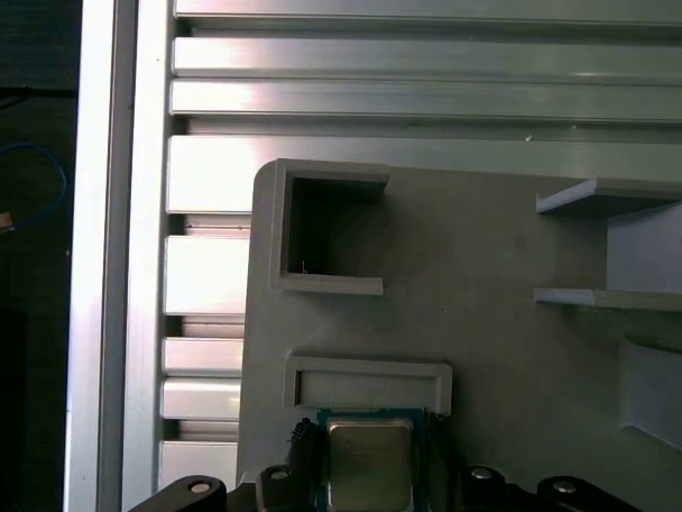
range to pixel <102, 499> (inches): 6.7
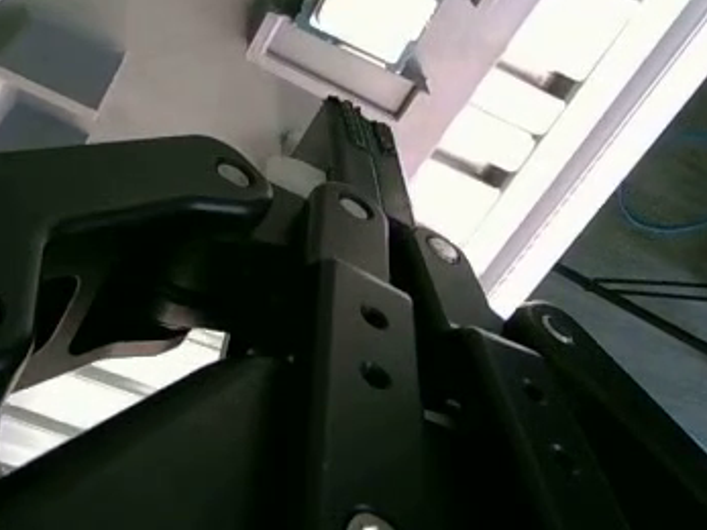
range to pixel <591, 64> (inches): 10.8
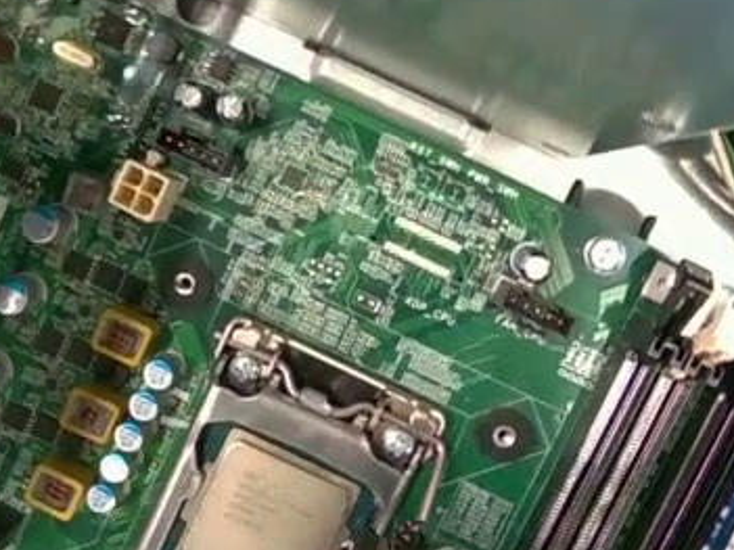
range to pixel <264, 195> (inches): 6.9
